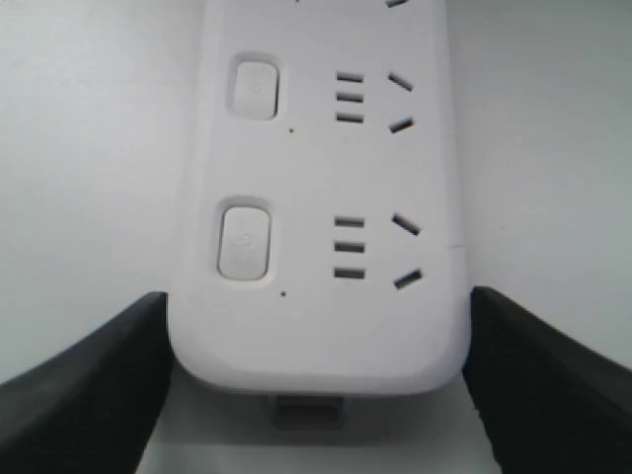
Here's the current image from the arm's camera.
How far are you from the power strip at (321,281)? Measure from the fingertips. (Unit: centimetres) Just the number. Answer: 1.8
